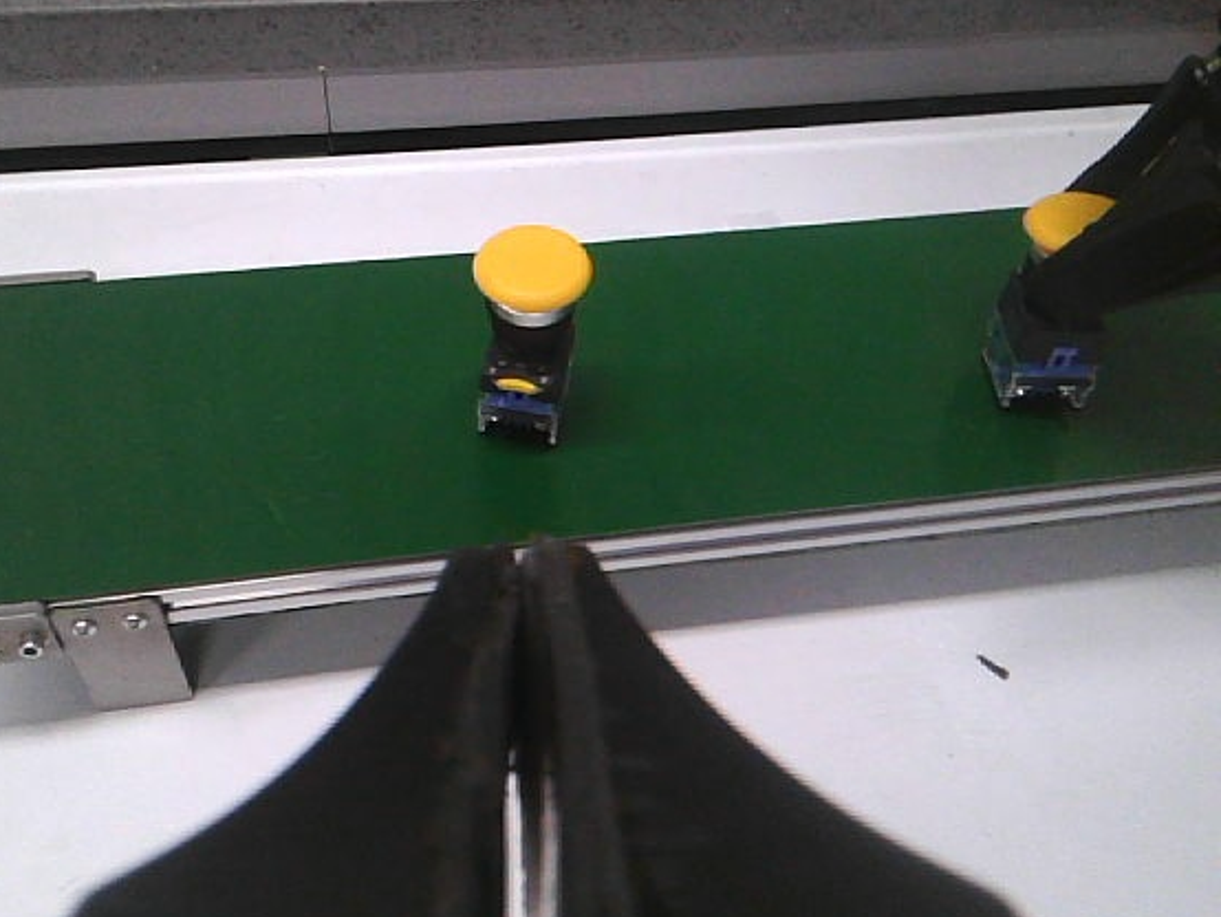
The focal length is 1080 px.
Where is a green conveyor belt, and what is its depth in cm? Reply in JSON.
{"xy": [135, 435], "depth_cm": 38.5}
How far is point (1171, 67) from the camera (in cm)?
65.8
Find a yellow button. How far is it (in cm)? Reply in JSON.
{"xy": [532, 265], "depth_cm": 33.5}
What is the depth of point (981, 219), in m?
0.478
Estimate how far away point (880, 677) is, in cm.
40.8
